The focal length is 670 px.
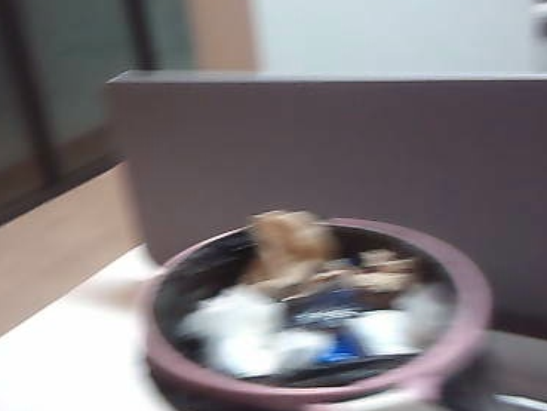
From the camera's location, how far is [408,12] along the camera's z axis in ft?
7.345

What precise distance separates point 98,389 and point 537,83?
0.615m

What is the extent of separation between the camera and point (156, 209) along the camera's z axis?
1.017m

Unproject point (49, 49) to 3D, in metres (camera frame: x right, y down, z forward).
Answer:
(-1.230, -0.855, 3.683)

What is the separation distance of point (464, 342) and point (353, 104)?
0.414 m

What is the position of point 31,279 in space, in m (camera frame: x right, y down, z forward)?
(-1.036, 0.317, 2.825)

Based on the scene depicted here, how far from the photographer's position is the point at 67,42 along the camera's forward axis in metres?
3.800

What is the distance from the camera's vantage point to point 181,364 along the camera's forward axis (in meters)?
0.429

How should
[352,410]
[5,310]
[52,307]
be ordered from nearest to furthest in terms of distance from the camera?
1. [352,410]
2. [52,307]
3. [5,310]

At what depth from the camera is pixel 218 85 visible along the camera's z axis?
87.6 centimetres

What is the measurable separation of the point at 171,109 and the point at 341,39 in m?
1.356

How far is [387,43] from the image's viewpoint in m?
2.243

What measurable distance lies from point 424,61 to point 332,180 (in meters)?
1.591

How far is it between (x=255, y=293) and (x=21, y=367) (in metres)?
0.502

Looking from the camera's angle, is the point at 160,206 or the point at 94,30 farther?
the point at 94,30

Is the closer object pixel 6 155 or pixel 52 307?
pixel 52 307

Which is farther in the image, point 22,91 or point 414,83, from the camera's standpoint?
point 22,91

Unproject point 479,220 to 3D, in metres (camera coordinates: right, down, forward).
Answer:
(0.233, 0.017, 0.782)

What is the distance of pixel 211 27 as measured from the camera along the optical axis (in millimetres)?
2304

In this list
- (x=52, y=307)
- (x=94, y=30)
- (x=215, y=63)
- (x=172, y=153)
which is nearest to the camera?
(x=172, y=153)

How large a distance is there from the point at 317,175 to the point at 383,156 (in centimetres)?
9.2

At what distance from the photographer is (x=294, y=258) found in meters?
0.581

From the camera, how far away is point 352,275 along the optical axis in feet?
1.847
